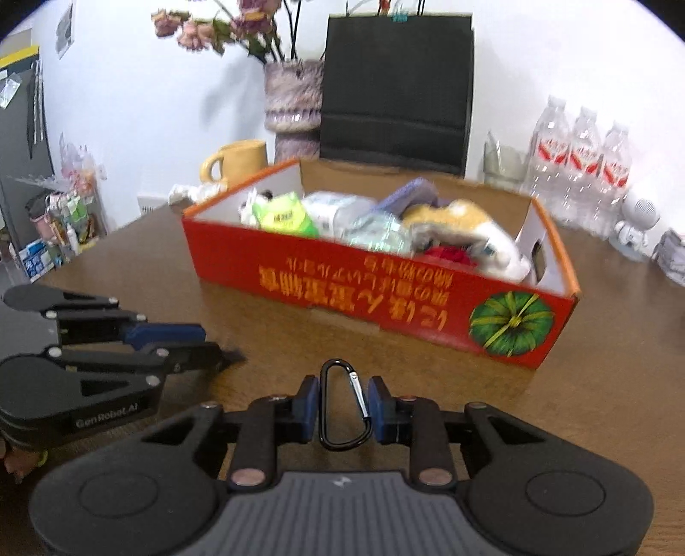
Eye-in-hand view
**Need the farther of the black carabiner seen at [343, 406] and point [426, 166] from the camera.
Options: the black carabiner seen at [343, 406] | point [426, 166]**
point [426, 166]

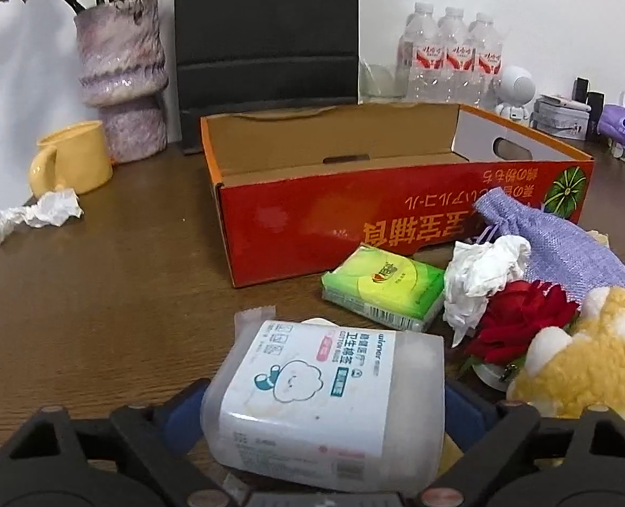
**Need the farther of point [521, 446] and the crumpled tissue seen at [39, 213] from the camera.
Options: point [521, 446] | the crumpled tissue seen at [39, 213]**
the crumpled tissue seen at [39, 213]

